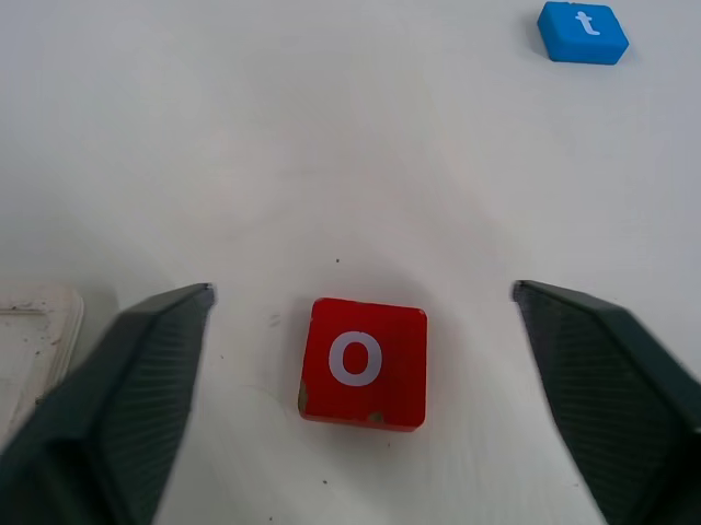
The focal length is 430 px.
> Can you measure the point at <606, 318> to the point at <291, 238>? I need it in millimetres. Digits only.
93
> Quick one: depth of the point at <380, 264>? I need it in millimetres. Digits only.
138
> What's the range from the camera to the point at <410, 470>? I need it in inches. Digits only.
4.3
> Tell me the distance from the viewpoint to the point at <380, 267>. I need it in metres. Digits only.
0.137
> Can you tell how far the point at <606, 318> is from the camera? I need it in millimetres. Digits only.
72
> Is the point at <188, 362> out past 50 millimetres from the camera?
yes
